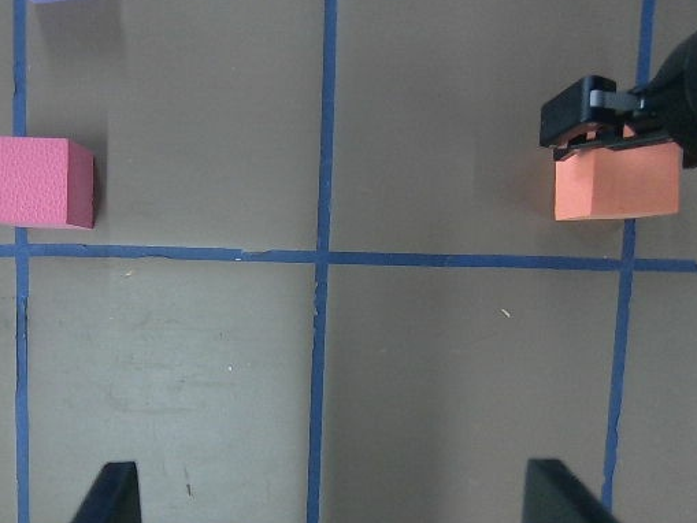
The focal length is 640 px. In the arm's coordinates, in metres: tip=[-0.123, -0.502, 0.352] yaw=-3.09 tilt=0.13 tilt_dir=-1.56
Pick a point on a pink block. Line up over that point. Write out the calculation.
Pink block: pixel (37, 181)
Spot straight below the gripper: (308, 330)
Offset right in the image ≈ -0.188 m
Offset up in the image ≈ 0.114 m
Image right, in the arm's axes = (cos(yaw), sin(yaw)) = (cos(-3.09), sin(-3.09)) = (-0.999, -0.052)
Image up, in the arm's axes = (-sin(yaw), cos(yaw)) = (0.052, -0.999)
Move = offset right × image right + offset up × image up = -0.188 × (-0.999, -0.052) + 0.114 × (0.052, -0.999) = (0.194, -0.104) m
Target = tip + move = (-0.123, -0.502) + (0.194, -0.104) = (0.071, -0.606) m
Distance to move = √(0.194² + (-0.104)²) = 0.220 m
Lined up to begin with (within 0.02 m)? 0.220 ≥ 0.02, so no
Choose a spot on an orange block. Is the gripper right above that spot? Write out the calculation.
Orange block: pixel (604, 182)
Spot straight below the gripper: (308, 330)
Offset right in the image ≈ 0.204 m
Offset up in the image ≈ 0.106 m
Image right, in the arm's axes = (cos(yaw), sin(yaw)) = (cos(-3.09), sin(-3.09)) = (-0.999, -0.052)
Image up, in the arm's axes = (-sin(yaw), cos(yaw)) = (0.052, -0.999)
Move = offset right × image right + offset up × image up = 0.204 × (-0.999, -0.052) + 0.106 × (0.052, -0.999) = (-0.198, -0.117) m
Target = tip + move = (-0.123, -0.502) + (-0.198, -0.117) = (-0.321, -0.619) m
Distance to move = √((-0.198)² + (-0.117)²) = 0.230 m
Lined up (within 0.02 m)? 0.230 ≥ 0.02, so no
